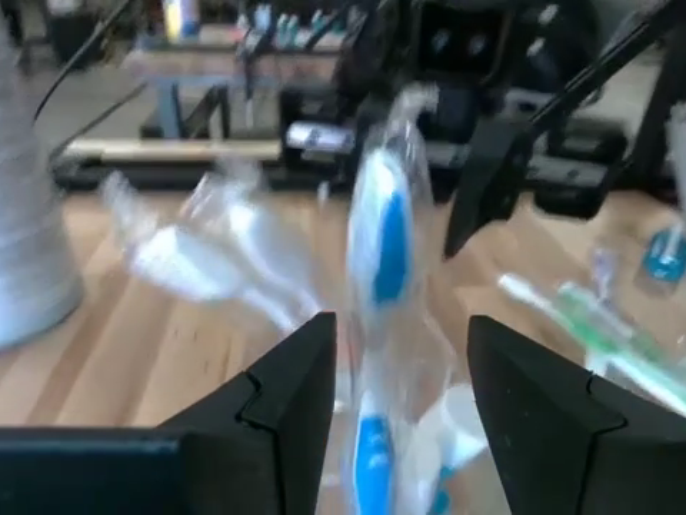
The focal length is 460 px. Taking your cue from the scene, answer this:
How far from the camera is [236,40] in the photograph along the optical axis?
1.601m

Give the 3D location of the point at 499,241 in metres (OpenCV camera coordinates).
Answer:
(0.159, -0.017, 0.463)

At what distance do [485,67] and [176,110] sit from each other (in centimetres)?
146.9

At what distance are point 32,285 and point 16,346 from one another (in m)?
0.043

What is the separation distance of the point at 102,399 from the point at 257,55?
138.1cm

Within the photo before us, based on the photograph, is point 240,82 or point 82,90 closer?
point 240,82

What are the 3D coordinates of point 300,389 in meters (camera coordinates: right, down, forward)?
(-0.006, 0.020, 0.069)

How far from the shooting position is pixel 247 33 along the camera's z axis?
1434mm

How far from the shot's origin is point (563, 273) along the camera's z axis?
16.18 inches

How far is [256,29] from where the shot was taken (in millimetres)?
1400

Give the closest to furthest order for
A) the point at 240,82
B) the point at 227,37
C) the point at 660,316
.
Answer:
the point at 660,316, the point at 240,82, the point at 227,37

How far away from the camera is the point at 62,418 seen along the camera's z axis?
26.2cm

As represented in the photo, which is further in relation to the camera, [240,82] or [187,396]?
[240,82]

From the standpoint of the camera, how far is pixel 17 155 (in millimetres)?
286

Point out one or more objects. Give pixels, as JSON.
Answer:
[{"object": "white-blue toothbrush", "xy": [379, 245]}]

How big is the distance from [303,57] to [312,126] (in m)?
1.331

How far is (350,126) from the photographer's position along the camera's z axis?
0.821 ft

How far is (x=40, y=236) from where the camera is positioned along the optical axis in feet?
1.014
